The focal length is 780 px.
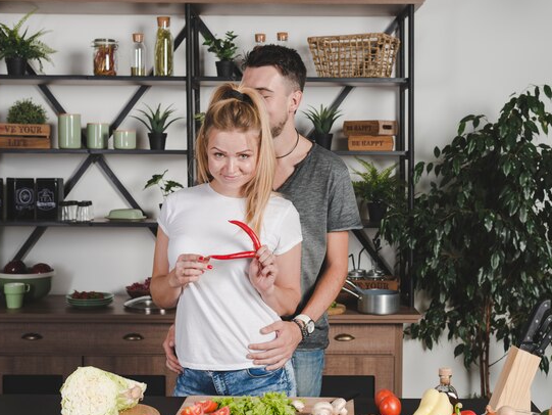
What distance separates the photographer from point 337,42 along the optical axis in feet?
12.3

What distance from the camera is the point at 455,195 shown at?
3.70m

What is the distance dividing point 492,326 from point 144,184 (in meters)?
1.93

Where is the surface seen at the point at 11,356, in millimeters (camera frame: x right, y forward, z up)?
(-1227, 3624, -689)

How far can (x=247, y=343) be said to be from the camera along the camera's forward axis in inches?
75.9

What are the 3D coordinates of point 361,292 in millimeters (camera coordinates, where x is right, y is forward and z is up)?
(399, 3603, -397)

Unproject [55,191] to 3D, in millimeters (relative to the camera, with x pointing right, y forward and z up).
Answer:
(-1096, 3879, 79)

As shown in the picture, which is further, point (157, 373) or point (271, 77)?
point (157, 373)

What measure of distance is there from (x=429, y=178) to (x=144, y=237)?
1.54 m

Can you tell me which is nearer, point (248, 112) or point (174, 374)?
point (248, 112)

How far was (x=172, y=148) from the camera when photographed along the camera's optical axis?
13.4ft

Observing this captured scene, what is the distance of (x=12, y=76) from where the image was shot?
12.5ft

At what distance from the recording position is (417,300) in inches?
161

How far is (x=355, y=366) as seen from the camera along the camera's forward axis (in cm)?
359

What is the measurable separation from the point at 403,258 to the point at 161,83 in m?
1.51

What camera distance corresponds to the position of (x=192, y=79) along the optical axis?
12.4 ft

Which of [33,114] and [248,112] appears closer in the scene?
[248,112]

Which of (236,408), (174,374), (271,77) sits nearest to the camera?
(236,408)

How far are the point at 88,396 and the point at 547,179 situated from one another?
8.37 feet

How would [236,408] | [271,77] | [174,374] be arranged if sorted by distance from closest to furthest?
[236,408], [271,77], [174,374]

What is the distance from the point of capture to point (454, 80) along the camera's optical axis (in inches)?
159

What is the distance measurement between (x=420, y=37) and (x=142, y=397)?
2.78m

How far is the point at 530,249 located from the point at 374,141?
895mm
